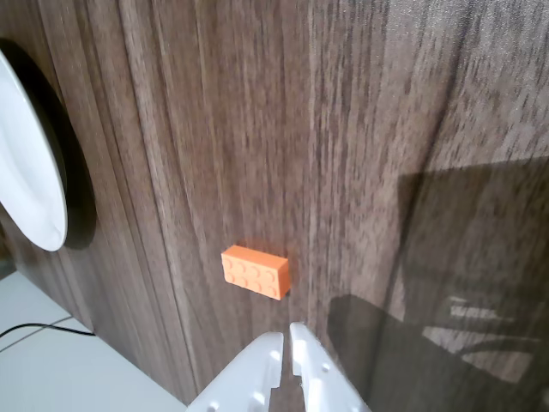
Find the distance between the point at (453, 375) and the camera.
4.5 inches.
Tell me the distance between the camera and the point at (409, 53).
3.4 inches.
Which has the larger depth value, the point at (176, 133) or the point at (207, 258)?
The point at (207, 258).
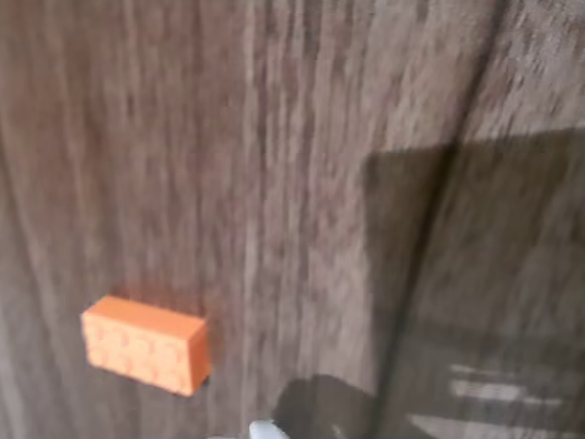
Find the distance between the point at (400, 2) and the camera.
3.7 inches.
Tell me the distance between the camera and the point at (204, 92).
4.4 inches.
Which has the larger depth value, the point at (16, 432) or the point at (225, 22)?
The point at (16, 432).
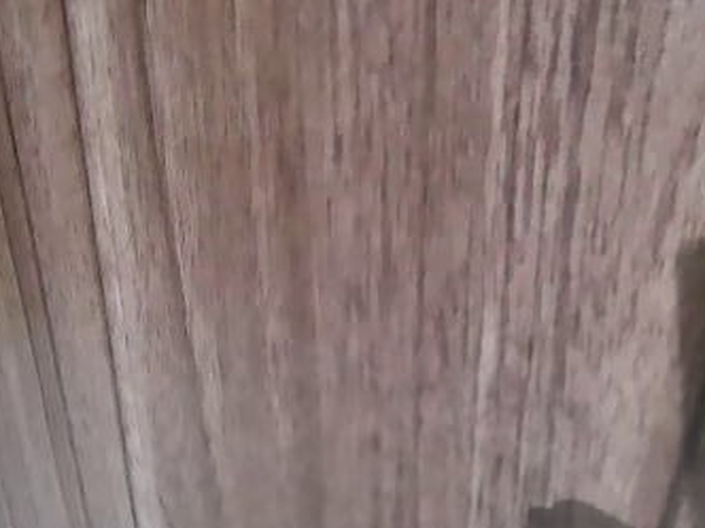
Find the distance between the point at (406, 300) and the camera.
5.5 inches.
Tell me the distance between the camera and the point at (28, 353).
9.0 inches.
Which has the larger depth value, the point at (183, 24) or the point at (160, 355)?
The point at (160, 355).
